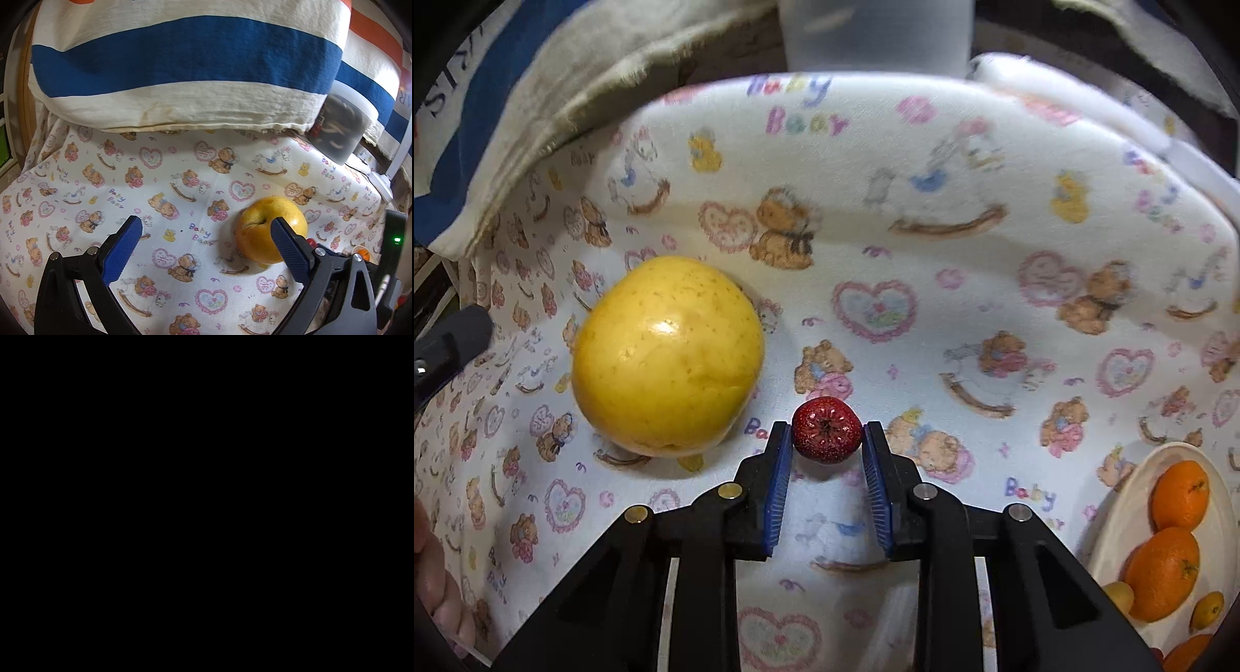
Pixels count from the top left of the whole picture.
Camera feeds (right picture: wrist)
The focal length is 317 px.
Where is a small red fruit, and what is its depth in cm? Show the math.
Location: (827, 429)
Endpoints: (792, 433), (861, 427)
Apparent span = √((861 − 792)² + (433 − 427)²) = 69 px
True span ≈ 2.6 cm
Distance = focal length × true span ÷ apparent span = 317 × 2.6 ÷ 69 = 11.9 cm
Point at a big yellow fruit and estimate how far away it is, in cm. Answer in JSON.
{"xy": [667, 354], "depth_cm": 9.2}
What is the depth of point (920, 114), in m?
0.073
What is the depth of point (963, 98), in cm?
6.7
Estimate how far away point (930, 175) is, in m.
0.087
